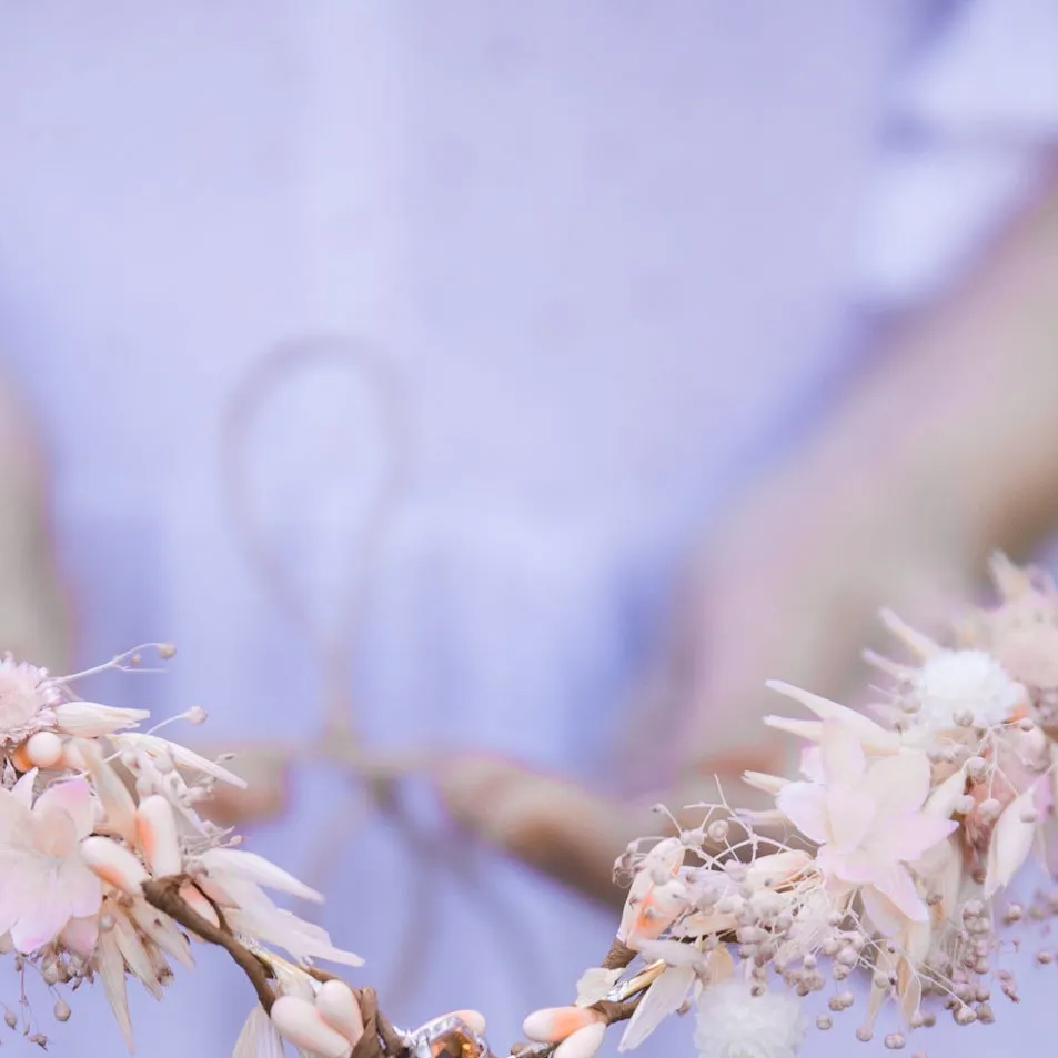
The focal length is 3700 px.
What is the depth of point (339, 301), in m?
0.524
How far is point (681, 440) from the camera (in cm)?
54.8
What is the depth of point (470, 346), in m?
0.533
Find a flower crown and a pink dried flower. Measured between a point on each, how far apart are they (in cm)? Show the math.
Flower crown: at (167, 878), depth ≈ 42.2 cm
Pink dried flower: at (866, 817), depth ≈ 42.3 cm
Offset across the image ≈ 8.0 cm
Depth offset = 42.3 - 42.2 = 0.1 cm
Total distance = √(offset across the image² + depth offset²) = √(8.0² + 0.1²) = 8.0 cm
